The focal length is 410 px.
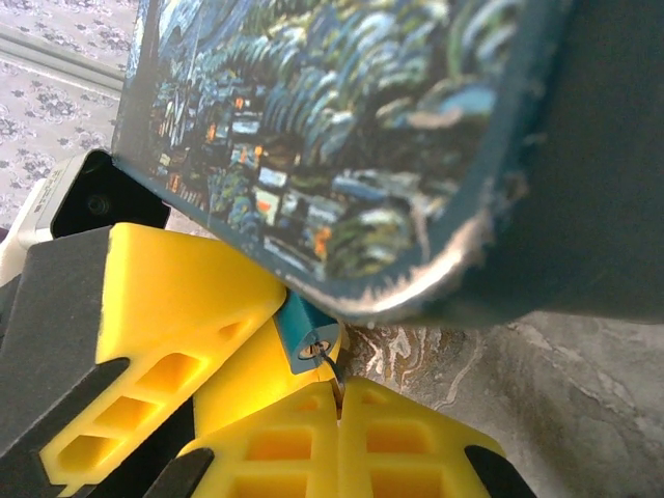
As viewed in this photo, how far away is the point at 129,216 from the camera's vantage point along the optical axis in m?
0.168

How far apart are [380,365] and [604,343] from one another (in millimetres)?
66

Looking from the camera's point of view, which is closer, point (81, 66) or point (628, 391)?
point (628, 391)

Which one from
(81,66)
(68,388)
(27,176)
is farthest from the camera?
(81,66)

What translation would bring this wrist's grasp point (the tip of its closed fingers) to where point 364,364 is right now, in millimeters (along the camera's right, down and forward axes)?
(9, 3, 43)

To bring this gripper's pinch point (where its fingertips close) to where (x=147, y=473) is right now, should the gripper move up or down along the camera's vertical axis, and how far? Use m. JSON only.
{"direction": "down", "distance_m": 0.034}

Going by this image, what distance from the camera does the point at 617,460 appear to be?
0.255 feet

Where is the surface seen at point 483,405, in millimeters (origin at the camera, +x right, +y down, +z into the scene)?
(38, 39, 101)

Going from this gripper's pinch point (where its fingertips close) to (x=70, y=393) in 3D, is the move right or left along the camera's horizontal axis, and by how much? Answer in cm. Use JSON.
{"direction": "left", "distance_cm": 4.9}

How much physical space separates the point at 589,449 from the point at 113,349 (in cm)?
9.5

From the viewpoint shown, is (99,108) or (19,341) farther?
(99,108)

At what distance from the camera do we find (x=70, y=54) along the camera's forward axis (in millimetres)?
631

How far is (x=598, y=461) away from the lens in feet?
0.262

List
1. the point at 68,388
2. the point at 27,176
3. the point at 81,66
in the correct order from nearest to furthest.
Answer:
the point at 68,388
the point at 27,176
the point at 81,66

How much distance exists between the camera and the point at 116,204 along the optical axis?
16.4 centimetres

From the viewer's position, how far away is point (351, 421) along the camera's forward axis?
0.235 ft

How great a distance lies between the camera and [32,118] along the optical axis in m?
0.612

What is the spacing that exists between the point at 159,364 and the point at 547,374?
0.086 meters

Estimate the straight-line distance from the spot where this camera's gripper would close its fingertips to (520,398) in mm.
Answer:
43

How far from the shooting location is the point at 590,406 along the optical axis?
0.270 ft

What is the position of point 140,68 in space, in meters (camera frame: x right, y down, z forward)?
(-0.059, -0.055, 0.122)

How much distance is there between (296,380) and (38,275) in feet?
0.229

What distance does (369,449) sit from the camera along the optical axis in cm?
7.0

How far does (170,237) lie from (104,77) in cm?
72.4

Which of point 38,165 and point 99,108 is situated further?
point 99,108

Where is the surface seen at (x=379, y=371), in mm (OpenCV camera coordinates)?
(15, 39, 130)

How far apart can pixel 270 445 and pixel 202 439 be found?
0.012m
